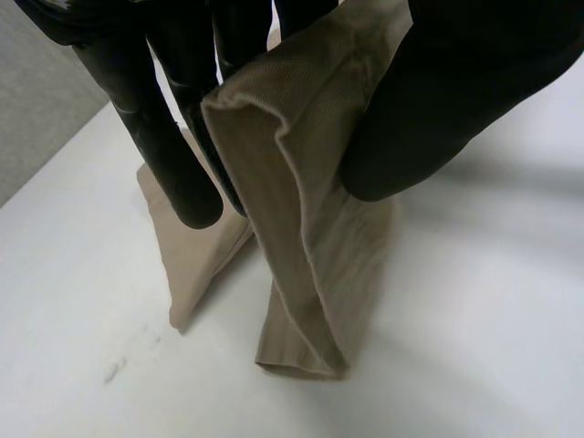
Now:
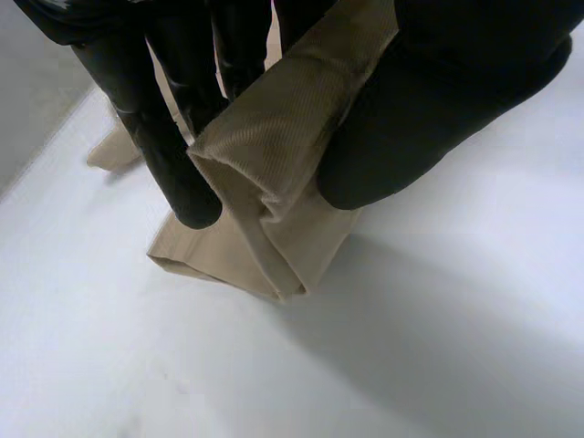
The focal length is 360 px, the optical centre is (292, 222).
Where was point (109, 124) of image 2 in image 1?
[111, 149]
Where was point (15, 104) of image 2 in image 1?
[29, 124]
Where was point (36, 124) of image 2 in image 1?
[44, 141]
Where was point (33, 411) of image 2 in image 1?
[44, 359]
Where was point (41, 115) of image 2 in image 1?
[49, 134]
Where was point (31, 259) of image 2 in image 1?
[39, 253]
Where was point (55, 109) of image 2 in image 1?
[61, 129]
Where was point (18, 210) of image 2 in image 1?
[24, 212]
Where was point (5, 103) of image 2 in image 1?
[20, 122]
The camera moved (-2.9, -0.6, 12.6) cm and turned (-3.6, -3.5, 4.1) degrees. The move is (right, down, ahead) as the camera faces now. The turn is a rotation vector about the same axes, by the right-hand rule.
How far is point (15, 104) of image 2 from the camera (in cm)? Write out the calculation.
Same point in image 1: (29, 124)
Lens distortion: small
Without the rotation = (29, 124) rotated by (3.6, 3.5, -4.1) degrees = (50, 122)
Parallax in x = 50 - 15 = 35 px
Pixels from centre = 50 - 292 = -242 px
Depth = (focal length * move right - pixels from centre * move ahead) / parallax = (360 * (-2.9) - (-242) * 12.6) / 35 = (-1044 - (-3049.2)) / 35 = 2005.2 / 35 = 57.3 cm
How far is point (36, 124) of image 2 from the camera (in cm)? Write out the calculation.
Same point in image 1: (44, 141)
Lens distortion: small
Without the rotation = (44, 141) rotated by (3.6, 3.5, -4.1) degrees = (66, 137)
Parallax in x = 66 - 36 = 30 px
Pixels from centre = 66 - 292 = -226 px
Depth = (focal length * move right - pixels from centre * move ahead) / parallax = (360 * (-2.9) - (-226) * 12.6) / 30 = (-1044 - (-2847.6)) / 30 = 1803.6 / 30 = 60.1 cm
